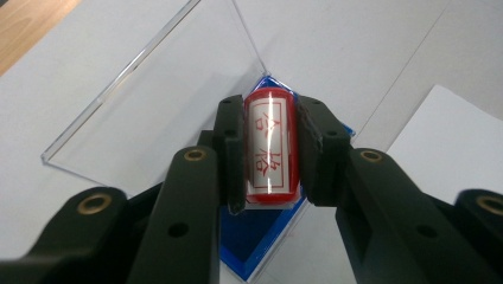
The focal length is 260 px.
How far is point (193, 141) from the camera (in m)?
0.215
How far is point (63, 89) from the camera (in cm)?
23.6
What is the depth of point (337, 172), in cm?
8.5
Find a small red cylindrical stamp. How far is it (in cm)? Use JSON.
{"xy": [269, 103], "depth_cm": 10.5}
